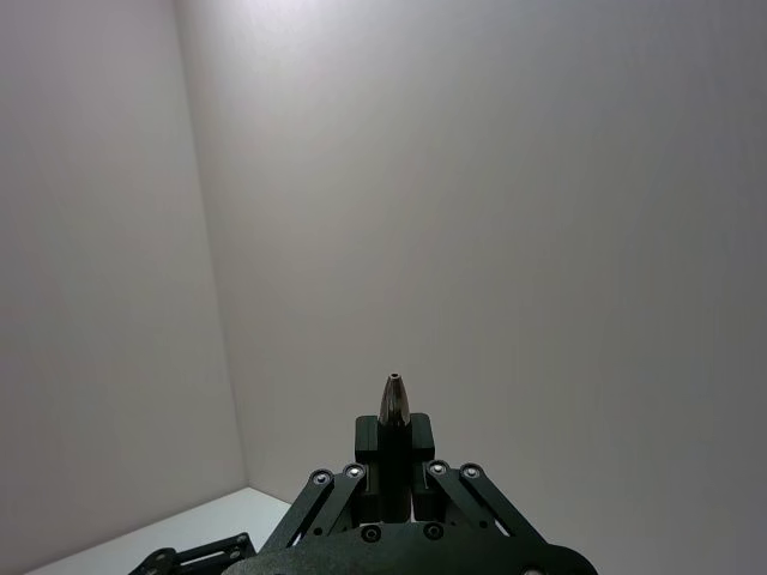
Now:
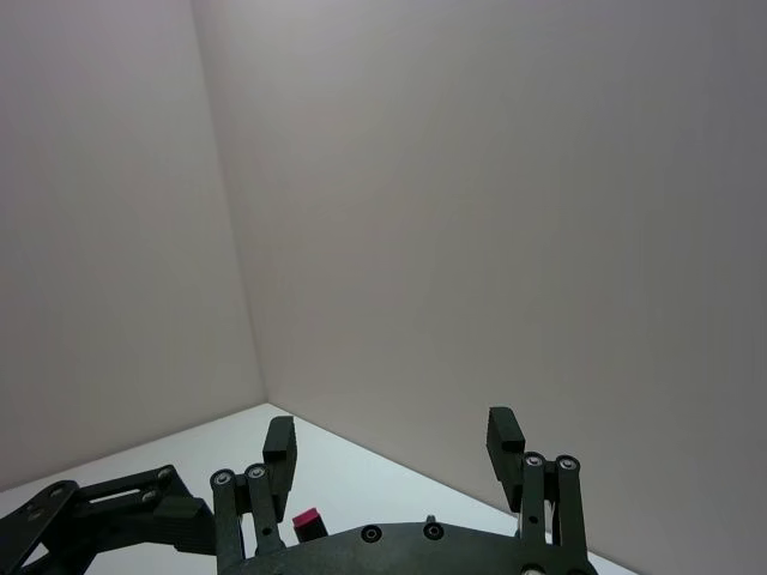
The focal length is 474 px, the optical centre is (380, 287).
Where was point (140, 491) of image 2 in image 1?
[225, 552]
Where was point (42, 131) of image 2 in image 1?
[55, 237]
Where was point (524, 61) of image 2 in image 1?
[478, 210]
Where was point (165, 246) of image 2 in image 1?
[158, 338]
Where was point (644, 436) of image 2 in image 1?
[586, 504]
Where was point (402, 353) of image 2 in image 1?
hidden
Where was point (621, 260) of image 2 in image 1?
[558, 362]
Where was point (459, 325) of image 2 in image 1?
[434, 412]
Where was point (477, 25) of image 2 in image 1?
[442, 180]
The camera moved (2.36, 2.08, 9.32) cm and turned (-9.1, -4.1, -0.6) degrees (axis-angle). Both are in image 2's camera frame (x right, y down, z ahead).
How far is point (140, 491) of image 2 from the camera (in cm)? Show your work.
In image 1: (225, 552)
Lens distortion: small
Corrected for the turn = (225, 552) rotated by (9.1, 4.1, 0.6) degrees = (269, 455)
Shift in x = 269 - 140 = 129 px
Pixels from centre = 269 - 380 = -111 px
Depth = (focal length * move right - pixels from centre * move ahead) / shift = (474 * 2.36 - (-111) * 9.32) / 129 = (1118.64 - (-1034.52)) / 129 = 2153.16 / 129 = 16.7 cm
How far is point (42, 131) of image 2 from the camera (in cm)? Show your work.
In image 1: (55, 237)
Lens distortion: small
Corrected for the turn = (55, 237) rotated by (9.1, 4.1, 0.6) degrees = (95, 160)
Shift in x = 95 - 42 = 53 px
Pixels from centre = 95 - 380 = -285 px
Depth = (focal length * move right - pixels from centre * move ahead) / shift = (474 * 2.36 - (-285) * 9.32) / 53 = (1118.64 - (-2656.2)) / 53 = 3774.84 / 53 = 71.2 cm
